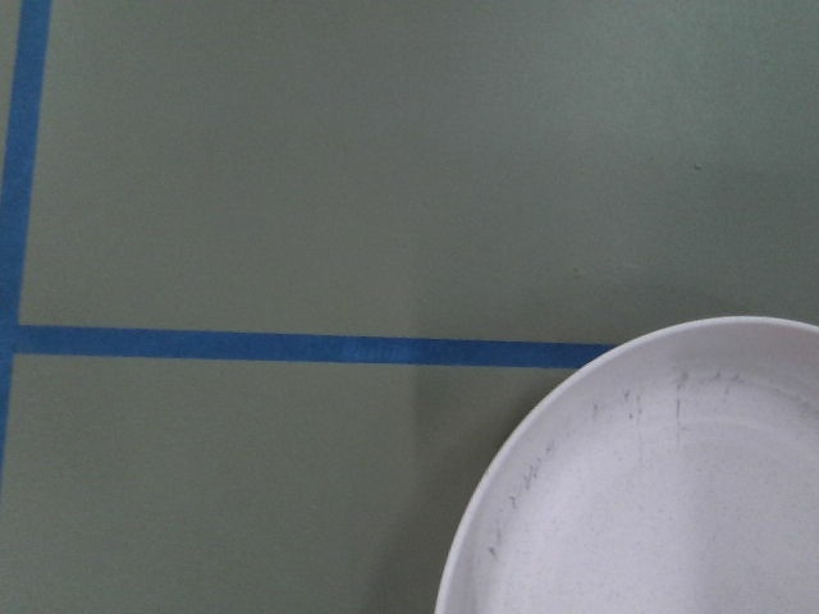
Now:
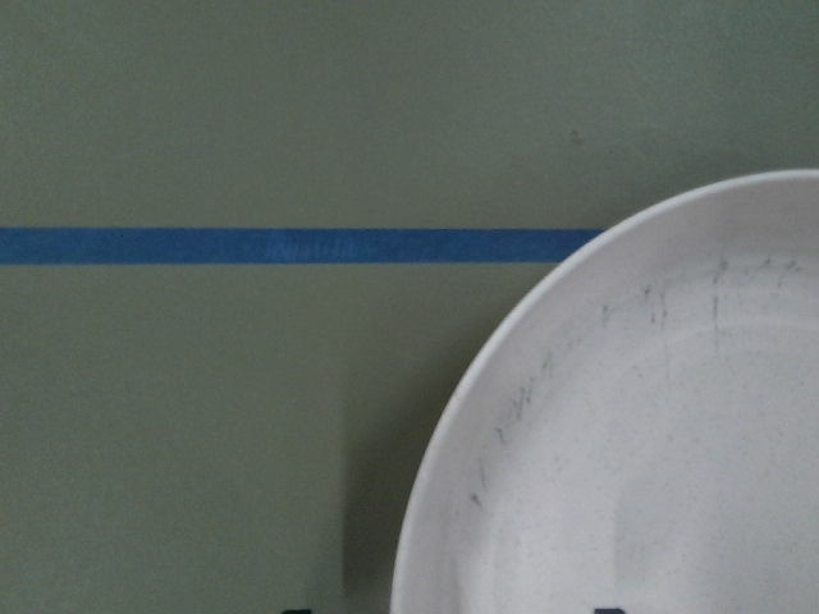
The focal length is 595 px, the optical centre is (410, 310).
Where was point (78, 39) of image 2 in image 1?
[211, 189]
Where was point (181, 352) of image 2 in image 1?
[274, 428]
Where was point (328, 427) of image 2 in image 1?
[382, 490]
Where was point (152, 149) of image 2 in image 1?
[261, 273]
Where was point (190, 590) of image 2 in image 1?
out of view
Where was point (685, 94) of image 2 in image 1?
[659, 243]
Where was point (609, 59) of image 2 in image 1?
[603, 215]
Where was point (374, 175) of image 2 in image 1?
[425, 298]
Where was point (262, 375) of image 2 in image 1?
[334, 448]
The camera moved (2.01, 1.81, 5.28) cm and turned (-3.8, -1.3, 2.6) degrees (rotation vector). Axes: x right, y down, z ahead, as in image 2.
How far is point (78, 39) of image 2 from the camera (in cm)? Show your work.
Same point in image 1: (211, 189)
Lens distortion: small
Without the rotation = (211, 189) rotated by (3.8, 1.3, -2.6) degrees = (217, 157)
Parallax in x = 217 - 78 = 139 px
Pixels from centre = 217 - 410 = -193 px
Depth = (focal length · move right - pixels from centre · move ahead) / parallax = (595 · 2.01 - (-193) · 5.28) / 139 = (1195.95 - (-1019.04)) / 139 = 2214.99 / 139 = 15.9 cm
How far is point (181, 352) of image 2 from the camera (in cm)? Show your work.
Same point in image 1: (274, 428)
Lens distortion: small
Without the rotation = (274, 428) rotated by (3.8, 1.3, -2.6) degrees = (294, 393)
Parallax in x = 294 - 181 = 113 px
Pixels from centre = 294 - 410 = -116 px
Depth = (focal length · move right - pixels from centre · move ahead) / parallax = (595 · 2.01 - (-116) · 5.28) / 113 = (1195.95 - (-612.48)) / 113 = 1808.43 / 113 = 16.0 cm
